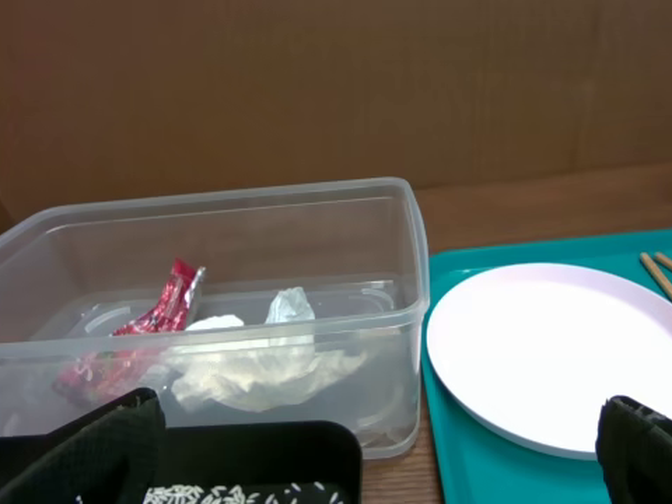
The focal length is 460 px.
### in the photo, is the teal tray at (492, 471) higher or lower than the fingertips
Lower.

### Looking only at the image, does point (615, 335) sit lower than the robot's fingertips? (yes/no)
No.

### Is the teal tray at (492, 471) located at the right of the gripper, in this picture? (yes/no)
Yes.

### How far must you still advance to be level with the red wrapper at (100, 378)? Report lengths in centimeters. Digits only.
11.2

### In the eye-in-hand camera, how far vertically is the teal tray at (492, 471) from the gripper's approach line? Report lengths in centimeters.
down by 15.4

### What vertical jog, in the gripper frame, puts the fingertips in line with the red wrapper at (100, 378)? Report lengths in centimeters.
down by 9.1

